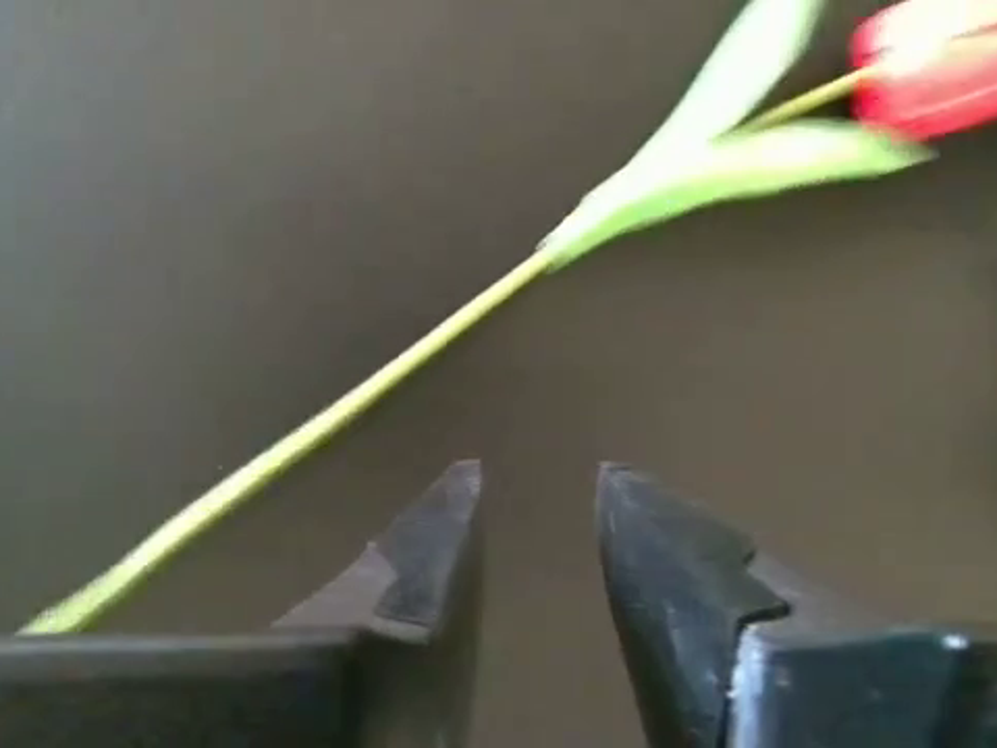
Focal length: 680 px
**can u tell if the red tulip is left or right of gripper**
right

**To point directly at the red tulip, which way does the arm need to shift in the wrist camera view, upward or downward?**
up

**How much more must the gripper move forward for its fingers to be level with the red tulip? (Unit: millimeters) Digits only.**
83

